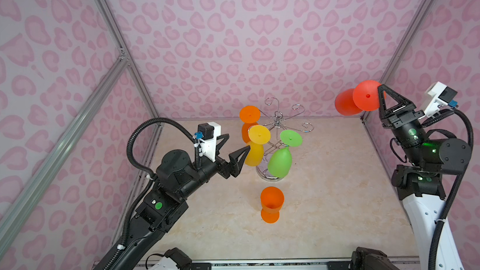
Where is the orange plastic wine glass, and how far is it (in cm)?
(272, 198), 76.8 cm
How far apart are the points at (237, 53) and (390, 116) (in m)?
0.690
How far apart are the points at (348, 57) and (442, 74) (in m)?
0.351
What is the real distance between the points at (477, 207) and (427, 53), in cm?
56.6
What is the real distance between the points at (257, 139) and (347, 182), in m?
0.533
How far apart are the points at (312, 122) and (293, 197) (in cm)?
48.4
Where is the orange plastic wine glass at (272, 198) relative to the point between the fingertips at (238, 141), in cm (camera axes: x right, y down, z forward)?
11.0, 20.4, 15.7
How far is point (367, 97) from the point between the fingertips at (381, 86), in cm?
3.8
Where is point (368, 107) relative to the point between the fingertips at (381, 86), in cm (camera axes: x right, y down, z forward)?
-2.8, 4.9, 0.8
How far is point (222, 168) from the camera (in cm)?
53.0
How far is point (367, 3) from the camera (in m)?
0.829
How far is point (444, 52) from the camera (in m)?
0.765
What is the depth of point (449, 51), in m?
0.746
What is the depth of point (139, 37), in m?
0.910
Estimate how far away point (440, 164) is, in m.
0.421
